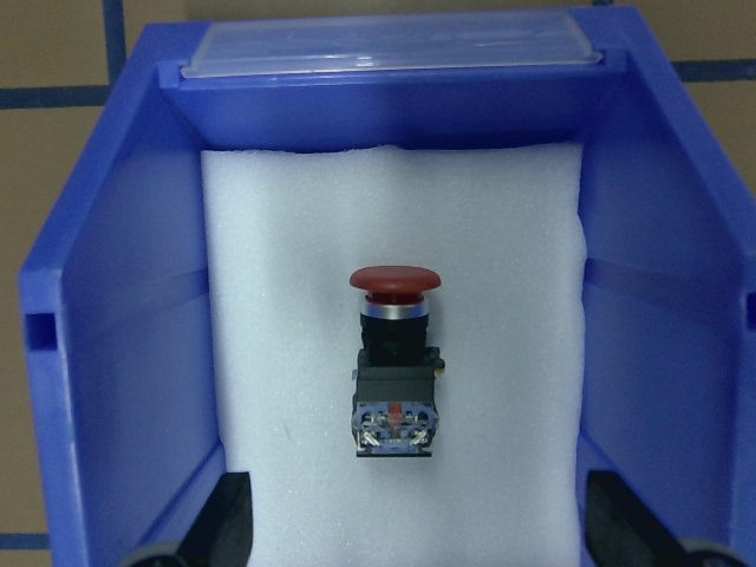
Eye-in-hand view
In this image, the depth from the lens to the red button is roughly 219 mm.
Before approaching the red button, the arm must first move 9 mm left and 51 mm up.
